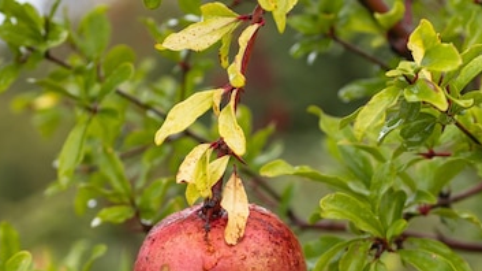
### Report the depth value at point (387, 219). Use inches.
26.9

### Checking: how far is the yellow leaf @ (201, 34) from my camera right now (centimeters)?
60.0

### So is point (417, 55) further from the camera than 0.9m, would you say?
no

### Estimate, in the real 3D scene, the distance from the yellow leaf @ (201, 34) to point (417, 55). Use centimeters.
9.8

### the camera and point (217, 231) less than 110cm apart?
yes

